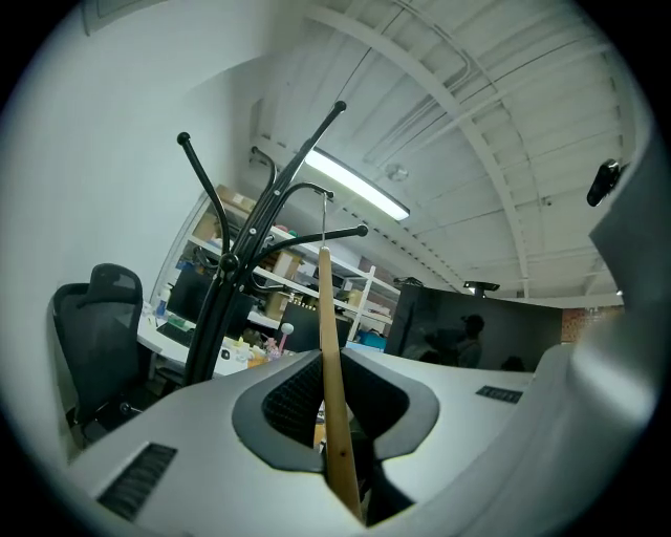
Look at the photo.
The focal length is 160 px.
What's the depth to point <418, 224>?
(A) 7.67 m (B) 4.18 m (C) 2.28 m
Answer: C
Which of point <450, 232> and point <222, 290> is the camera farther from?
(A) point <450, 232> (B) point <222, 290>
Answer: A
Quick check: how far is point <284, 213> from point <477, 261>?
(A) 6.68 m (B) 3.67 m
Answer: B
please estimate depth for point <305, 119>
(A) 0.44 m (B) 1.27 m (C) 0.75 m
Answer: B
Give the depth of point <477, 261> relative to the camera.
(A) 4.70 m (B) 2.43 m
Answer: B
